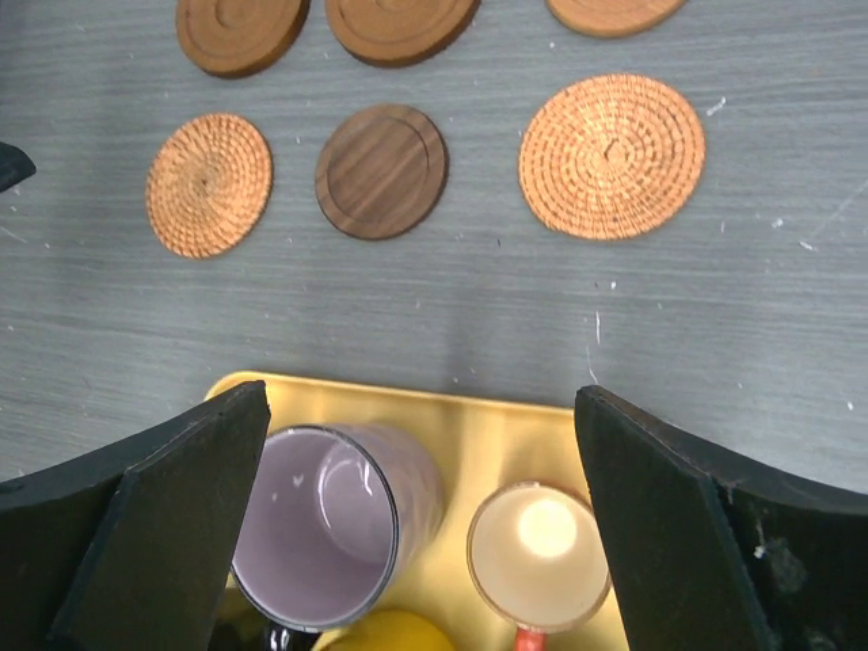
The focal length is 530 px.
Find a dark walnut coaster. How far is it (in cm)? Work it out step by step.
Location: (384, 162)
Edges: (381, 105), (381, 239)
Apparent size = 239 - 105 = 134 px
True size ≈ 8.9 cm
Distance = focal length · true size / apparent size = 530 · 8.9 / 134 = 35.2 cm
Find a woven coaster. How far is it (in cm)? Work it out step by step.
Location: (613, 148)
Edges: (520, 157), (703, 157)
Apparent size = 703 - 520 = 183 px
True size ≈ 9.8 cm
Distance = focal length · true size / apparent size = 530 · 9.8 / 183 = 28.4 cm
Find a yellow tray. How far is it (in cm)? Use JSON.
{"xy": [490, 444], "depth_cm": 29.9}
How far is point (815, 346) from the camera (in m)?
0.26
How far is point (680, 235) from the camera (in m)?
0.29
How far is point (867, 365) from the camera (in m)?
0.25
